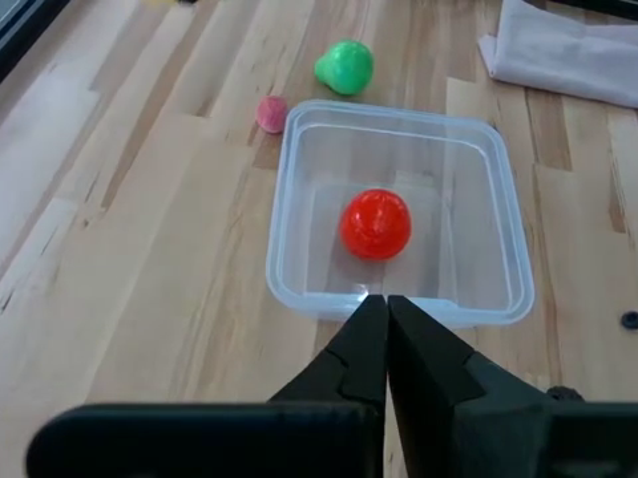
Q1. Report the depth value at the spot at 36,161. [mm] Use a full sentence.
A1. The camera's distance to the spot at 36,161 comes out to 373 mm.

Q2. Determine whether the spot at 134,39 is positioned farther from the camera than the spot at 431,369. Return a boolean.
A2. true

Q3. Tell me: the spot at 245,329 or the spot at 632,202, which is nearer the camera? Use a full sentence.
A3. Comparing the spot at 245,329 and the spot at 632,202, the smaller distance from the camera belongs to the spot at 245,329.

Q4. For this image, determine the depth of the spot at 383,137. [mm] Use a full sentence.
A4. The photo places the spot at 383,137 at a depth of 408 mm.

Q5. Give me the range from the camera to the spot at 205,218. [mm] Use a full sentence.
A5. The depth at the spot at 205,218 is 360 mm.

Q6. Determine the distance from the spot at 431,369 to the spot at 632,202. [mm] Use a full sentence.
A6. A string stretched from the spot at 431,369 to the spot at 632,202 would measure 450 mm.

